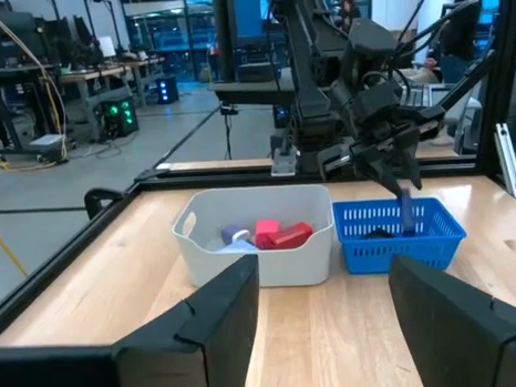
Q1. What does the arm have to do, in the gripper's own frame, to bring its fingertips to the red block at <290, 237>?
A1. 1.0 centimetres left, 14.6 centimetres down, 32.8 centimetres forward

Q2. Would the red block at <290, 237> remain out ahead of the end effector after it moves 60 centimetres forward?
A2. No

